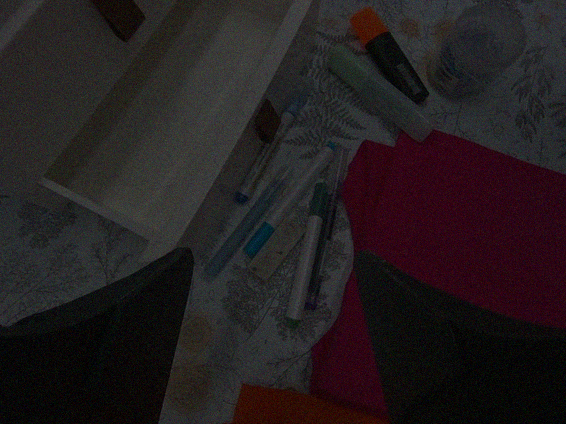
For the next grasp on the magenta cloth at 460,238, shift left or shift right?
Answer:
Right
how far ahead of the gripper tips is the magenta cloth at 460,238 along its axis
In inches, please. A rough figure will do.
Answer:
3 in
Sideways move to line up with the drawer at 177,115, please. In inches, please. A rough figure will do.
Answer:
Left by 4 in
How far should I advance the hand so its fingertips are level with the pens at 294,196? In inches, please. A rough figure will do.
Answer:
5 in
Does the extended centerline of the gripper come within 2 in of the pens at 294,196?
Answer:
No
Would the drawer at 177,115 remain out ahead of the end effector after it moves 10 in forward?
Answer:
No
